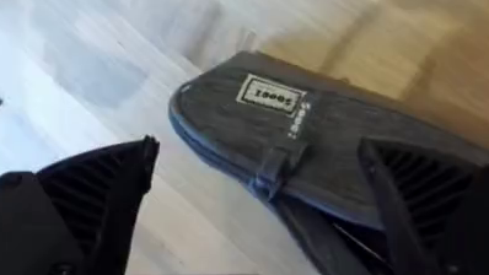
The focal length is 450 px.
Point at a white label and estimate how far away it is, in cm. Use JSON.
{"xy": [266, 93], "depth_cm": 25.5}
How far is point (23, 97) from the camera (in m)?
0.40
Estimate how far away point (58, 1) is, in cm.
36.4
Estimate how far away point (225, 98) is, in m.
0.25
